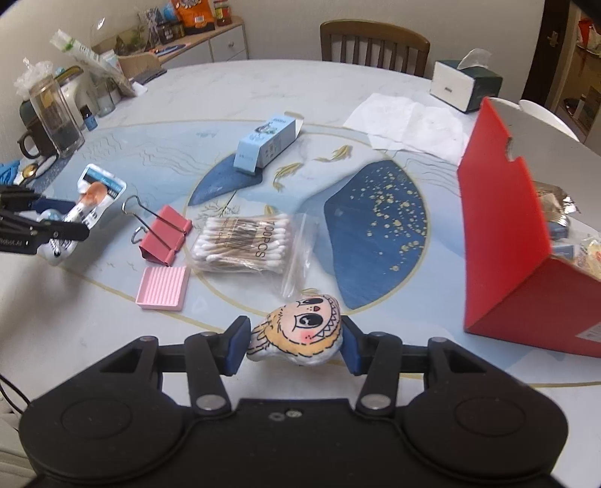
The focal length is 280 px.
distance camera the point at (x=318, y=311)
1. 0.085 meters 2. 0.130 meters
2.
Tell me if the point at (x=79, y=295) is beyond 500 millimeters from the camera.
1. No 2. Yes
1.
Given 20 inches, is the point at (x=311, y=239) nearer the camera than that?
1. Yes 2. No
1.
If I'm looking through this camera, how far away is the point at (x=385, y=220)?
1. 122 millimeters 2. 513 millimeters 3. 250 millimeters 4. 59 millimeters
3.
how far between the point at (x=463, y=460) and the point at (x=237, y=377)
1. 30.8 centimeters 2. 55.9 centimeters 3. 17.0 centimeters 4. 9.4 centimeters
3.
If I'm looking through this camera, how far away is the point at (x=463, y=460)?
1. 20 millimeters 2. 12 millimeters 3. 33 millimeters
3.
